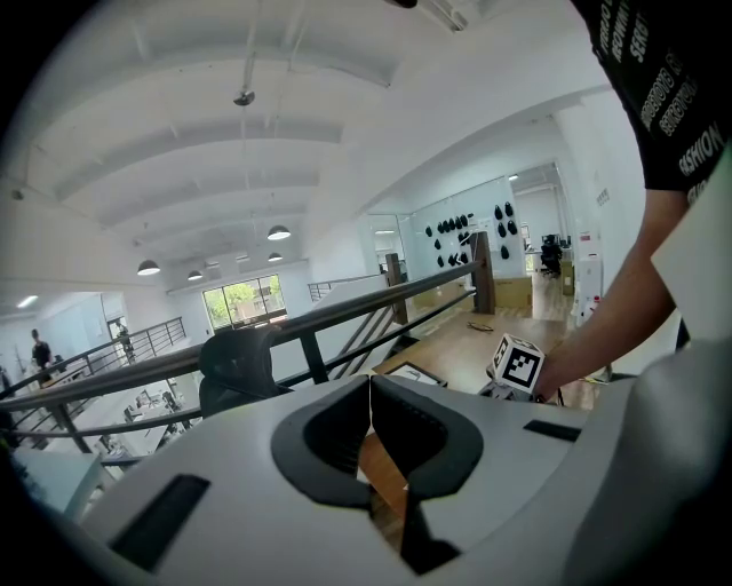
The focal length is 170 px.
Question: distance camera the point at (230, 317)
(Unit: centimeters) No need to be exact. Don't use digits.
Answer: four hundred sixty-seven centimetres

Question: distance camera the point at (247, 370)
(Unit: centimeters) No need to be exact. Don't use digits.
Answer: thirty-five centimetres

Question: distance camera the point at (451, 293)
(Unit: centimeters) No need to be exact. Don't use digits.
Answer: three hundred forty-five centimetres

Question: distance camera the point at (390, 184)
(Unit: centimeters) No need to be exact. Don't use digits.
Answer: two hundred eight centimetres

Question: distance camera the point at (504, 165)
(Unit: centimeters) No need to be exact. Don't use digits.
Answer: two hundred three centimetres

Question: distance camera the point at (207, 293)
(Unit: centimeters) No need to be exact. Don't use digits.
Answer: four hundred forty-two centimetres

